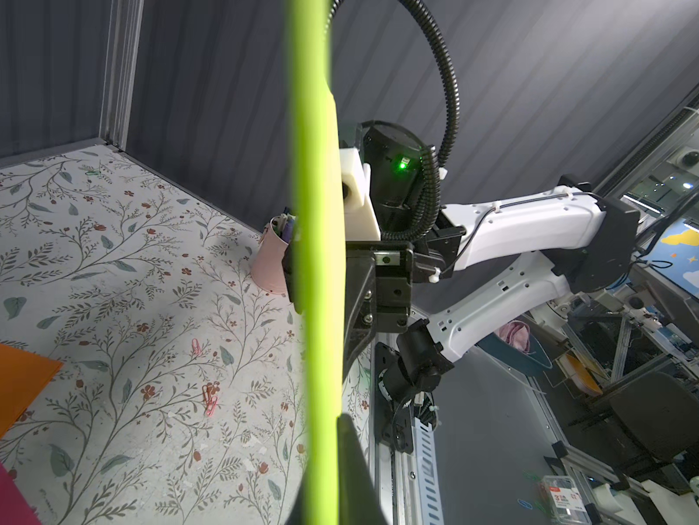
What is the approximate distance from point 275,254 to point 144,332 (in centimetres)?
22.9

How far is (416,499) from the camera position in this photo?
0.440 meters

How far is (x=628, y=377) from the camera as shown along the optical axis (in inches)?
97.93

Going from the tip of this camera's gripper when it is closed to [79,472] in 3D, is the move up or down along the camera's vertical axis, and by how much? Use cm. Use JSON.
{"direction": "down", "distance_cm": 13.8}

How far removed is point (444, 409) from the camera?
60.9cm

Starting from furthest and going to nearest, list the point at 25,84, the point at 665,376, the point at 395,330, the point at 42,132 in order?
the point at 665,376
the point at 42,132
the point at 25,84
the point at 395,330

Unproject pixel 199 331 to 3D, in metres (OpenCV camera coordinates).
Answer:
(-0.230, 0.099, 0.438)

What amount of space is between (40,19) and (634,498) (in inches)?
58.88

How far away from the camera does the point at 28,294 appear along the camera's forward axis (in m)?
0.345

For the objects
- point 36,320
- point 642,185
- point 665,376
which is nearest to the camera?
point 36,320

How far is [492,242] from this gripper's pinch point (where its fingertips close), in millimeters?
314

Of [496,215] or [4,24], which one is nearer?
[496,215]

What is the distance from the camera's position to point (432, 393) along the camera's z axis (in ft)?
2.050

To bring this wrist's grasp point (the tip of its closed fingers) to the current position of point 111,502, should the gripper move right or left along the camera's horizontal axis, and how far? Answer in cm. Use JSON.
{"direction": "left", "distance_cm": 22.1}

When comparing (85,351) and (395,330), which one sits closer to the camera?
(395,330)

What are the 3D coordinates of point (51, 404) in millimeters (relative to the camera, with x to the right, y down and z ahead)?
(-311, 138, 289)

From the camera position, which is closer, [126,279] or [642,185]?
[126,279]

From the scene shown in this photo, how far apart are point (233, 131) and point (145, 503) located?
0.635 metres

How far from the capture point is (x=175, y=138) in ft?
2.224

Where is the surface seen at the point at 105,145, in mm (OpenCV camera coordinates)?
(-563, -252, 645)

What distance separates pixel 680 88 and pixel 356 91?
59.0 cm

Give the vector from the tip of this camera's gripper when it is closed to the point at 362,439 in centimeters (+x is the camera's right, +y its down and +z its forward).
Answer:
(2.4, 20.8, 36.6)

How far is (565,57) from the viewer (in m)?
0.559

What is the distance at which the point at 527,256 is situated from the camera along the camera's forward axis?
17.73 inches

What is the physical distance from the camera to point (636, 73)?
56.4 cm

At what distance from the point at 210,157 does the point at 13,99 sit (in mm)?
325

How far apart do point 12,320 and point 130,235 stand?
20.2 centimetres
